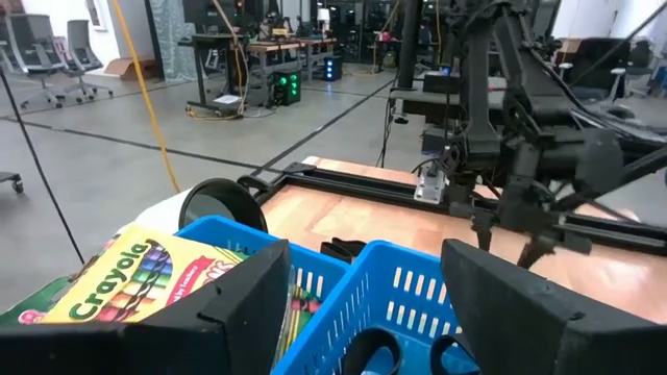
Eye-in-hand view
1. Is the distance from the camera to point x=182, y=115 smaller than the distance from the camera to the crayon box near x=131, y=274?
No
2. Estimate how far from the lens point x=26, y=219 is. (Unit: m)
2.104 meters
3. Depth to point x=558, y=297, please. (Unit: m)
0.067 meters
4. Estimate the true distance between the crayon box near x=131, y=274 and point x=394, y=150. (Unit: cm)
326.3 centimeters
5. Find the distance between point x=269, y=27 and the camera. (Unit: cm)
491.7 centimeters
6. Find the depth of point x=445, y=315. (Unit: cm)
20.2 centimeters
